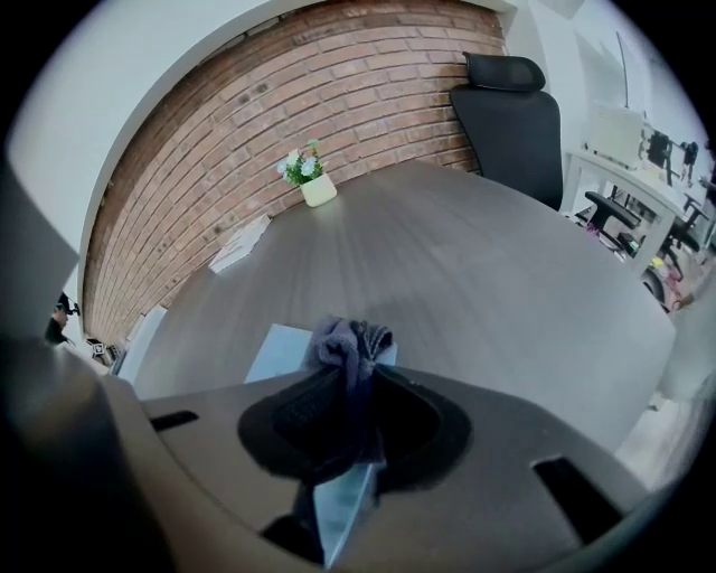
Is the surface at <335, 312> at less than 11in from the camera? Yes
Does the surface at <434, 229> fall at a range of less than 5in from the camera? No
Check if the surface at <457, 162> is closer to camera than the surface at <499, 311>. No
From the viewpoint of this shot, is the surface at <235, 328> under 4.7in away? No
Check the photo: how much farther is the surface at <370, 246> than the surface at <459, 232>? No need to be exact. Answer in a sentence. The surface at <370, 246> is farther by 2in.
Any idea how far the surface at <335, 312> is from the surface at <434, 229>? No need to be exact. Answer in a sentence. I get 7in.
